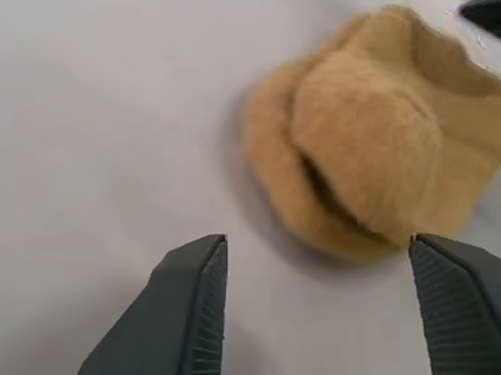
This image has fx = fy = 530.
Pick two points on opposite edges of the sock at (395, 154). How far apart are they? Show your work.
Physical size ≈ 9.4 cm
Opposite edges: (283, 66), (469, 212)
Size in pixels = √((469 - 283)² + (212 - 66)²) = 236 px
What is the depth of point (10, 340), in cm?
9.5
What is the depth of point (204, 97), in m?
0.172
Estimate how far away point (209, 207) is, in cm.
14.1
